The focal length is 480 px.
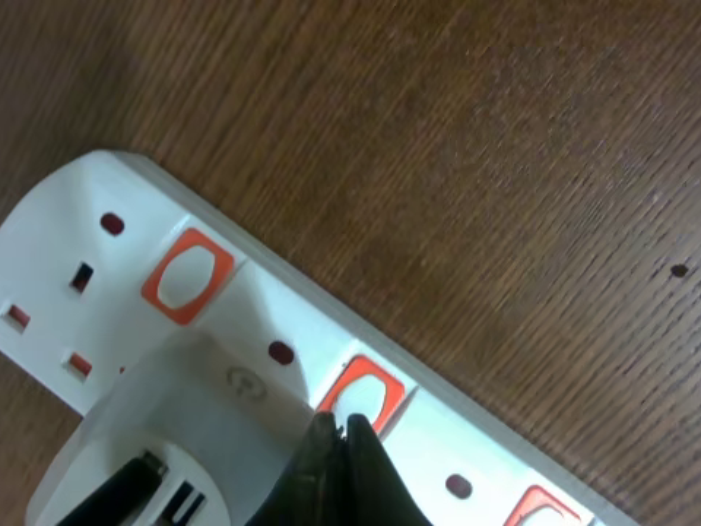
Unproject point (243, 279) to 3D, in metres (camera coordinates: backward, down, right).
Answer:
(-0.126, 0.004, -0.029)

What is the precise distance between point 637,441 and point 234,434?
111 millimetres

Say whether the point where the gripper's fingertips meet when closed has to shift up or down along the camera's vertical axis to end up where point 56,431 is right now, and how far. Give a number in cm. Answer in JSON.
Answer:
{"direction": "down", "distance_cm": 2.6}

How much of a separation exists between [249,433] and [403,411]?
4.2cm

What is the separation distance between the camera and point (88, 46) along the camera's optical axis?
5.65 inches

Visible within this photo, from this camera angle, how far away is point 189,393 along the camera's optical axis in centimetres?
10.0

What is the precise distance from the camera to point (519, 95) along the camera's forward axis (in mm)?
125

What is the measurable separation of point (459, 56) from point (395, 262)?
0.058 m

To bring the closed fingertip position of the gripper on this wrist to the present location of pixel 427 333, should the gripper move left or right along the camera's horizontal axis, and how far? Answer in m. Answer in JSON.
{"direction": "right", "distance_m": 0.024}

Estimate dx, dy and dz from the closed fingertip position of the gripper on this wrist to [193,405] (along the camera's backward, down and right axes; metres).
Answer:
(-0.004, -0.005, -0.031)

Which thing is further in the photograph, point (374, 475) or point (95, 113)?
point (95, 113)

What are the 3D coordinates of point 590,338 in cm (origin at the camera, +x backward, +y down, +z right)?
(-13.1, 2.1, 6.6)

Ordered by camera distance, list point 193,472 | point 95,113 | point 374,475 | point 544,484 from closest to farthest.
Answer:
point 374,475 → point 193,472 → point 544,484 → point 95,113

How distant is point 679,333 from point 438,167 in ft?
0.257

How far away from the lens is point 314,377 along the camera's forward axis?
4.90 inches

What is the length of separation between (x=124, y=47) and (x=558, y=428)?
0.171m

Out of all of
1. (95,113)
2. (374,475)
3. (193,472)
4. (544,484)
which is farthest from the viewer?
(95,113)

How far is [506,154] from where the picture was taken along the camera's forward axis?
0.128 m

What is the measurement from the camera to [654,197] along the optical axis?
123 millimetres

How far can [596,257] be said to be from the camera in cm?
12.8

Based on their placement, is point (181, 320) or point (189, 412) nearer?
point (189, 412)

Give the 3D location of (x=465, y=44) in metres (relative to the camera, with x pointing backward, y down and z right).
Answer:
(-0.126, -0.058, 0.030)

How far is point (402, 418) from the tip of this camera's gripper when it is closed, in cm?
3.2

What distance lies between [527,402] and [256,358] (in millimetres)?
78

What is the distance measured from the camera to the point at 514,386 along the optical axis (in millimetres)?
136

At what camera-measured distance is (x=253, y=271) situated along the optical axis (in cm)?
12.6
